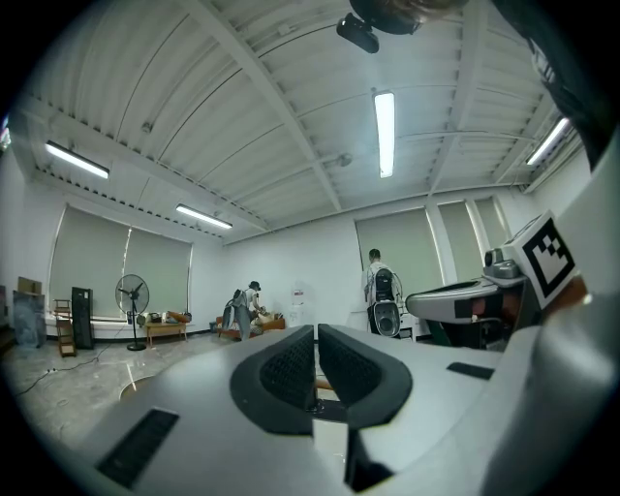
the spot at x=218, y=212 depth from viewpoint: 2.82 m.
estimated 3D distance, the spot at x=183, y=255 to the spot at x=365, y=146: 4.65 m.
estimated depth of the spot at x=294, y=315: 2.67 m.
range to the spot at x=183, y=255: 3.17 m.
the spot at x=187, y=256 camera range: 3.26 m.
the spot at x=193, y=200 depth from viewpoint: 2.28 m.
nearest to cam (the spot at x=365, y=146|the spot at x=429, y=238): The spot at x=365, y=146.
